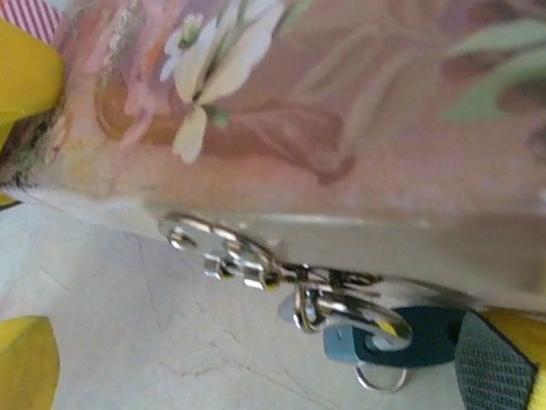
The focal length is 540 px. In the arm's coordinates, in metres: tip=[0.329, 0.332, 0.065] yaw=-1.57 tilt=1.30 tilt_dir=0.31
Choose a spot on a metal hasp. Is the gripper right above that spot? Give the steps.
Metal hasp: pixel (236, 254)
Spot straight below the gripper: (433, 396)
Gap right in the picture ≈ 0.018 m (measured in the arm's xy plane; from this camera angle, the point appears left of the landing spot)
Gap up in the picture ≈ 0.002 m
Picture right, in the arm's axes = (cos(yaw), sin(yaw)) = (cos(-1.57), sin(-1.57)) = (0.001, -1.000)
Picture up, in the arm's axes = (-sin(yaw), cos(yaw)) = (1.000, 0.001)
Move = gap right × picture right + gap up × picture up = 0.018 × (0.001, -1.000) + 0.002 × (1.000, 0.001) = (0.002, -0.018) m
New position = tip + move = (0.329, 0.332) + (0.002, -0.018) = (0.331, 0.314) m
Length of the move = √(0.002² + (-0.018)²) = 0.018 m
Lined up (within 0.02 m)? 0.018 < 0.02, so yes
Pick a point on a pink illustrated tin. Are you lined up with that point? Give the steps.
Pink illustrated tin: pixel (392, 14)
Spot straight below the gripper: (433, 396)
Gap right in the picture ≈ 0.054 m (measured in the arm's xy plane; from this camera angle, the point appears left of the landing spot)
Gap up in the picture ≈ 0.009 m
Picture right, in the arm's axes = (cos(yaw), sin(yaw)) = (cos(-1.57), sin(-1.57)) = (0.001, -1.000)
Picture up, in the arm's axes = (-sin(yaw), cos(yaw)) = (1.000, 0.001)
Move = gap right × picture right + gap up × picture up = 0.054 × (0.001, -1.000) + 0.009 × (1.000, 0.001) = (0.009, -0.054) m
New position = tip + move = (0.329, 0.332) + (0.009, -0.054) = (0.338, 0.278) m
Length of the move = √(0.009² + (-0.054)²) = 0.055 m
Lined up (within 0.02 m)? 0.055 ≥ 0.02, so no
